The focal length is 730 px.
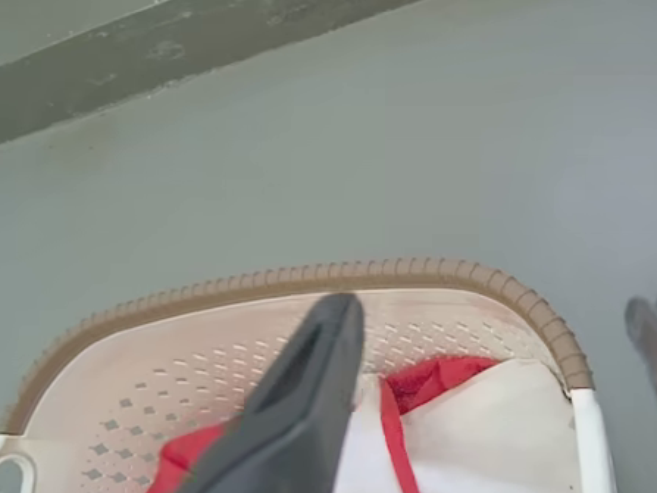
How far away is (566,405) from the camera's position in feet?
1.068

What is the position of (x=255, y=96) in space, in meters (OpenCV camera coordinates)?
(-0.055, -0.117, 0.588)

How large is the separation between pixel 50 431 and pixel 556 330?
25.9cm

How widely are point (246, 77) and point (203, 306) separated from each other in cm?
30.1

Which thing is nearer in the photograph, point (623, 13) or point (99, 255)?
point (623, 13)

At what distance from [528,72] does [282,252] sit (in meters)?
0.207

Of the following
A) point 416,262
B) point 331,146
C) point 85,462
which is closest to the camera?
point 416,262

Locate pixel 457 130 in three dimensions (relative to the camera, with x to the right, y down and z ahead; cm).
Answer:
(8.6, -7.8, 47.5)

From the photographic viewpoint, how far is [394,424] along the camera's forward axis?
1.110ft

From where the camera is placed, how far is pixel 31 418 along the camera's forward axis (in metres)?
0.371

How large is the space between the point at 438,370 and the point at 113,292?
1.025 ft

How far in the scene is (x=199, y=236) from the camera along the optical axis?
56.1 cm

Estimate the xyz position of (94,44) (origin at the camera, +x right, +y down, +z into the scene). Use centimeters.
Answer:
(-17.9, -15.8, 61.0)

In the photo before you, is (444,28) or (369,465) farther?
(444,28)

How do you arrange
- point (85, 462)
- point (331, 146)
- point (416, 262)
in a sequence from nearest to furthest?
point (416, 262), point (85, 462), point (331, 146)

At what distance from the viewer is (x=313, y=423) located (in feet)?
0.286

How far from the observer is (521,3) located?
48.7 centimetres

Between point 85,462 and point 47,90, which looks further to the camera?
point 47,90

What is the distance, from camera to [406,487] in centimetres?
33.0

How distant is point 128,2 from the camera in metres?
0.583

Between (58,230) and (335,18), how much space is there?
290mm

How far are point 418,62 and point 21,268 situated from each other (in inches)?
14.72

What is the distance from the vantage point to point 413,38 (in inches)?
20.71
